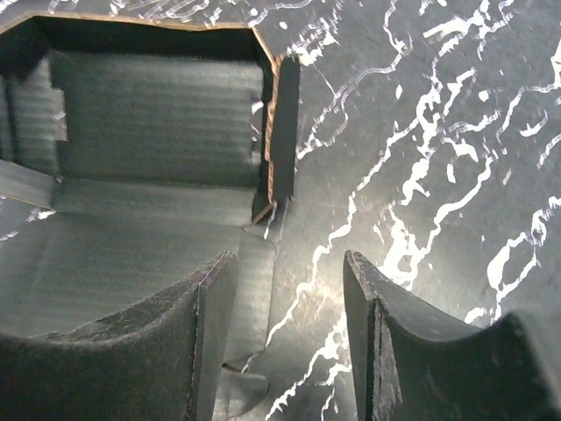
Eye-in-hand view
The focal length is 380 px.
Along the viewing direction, how far away is the spot at (x=230, y=313)? (in cm)
13.8 centimetres.
Give me the range from the camera to the spot at (x=297, y=173). (in cm)
24.4 centimetres.
Do you think the spot at (x=299, y=392) or the spot at (x=20, y=228) is closer to the camera?
The spot at (x=299, y=392).
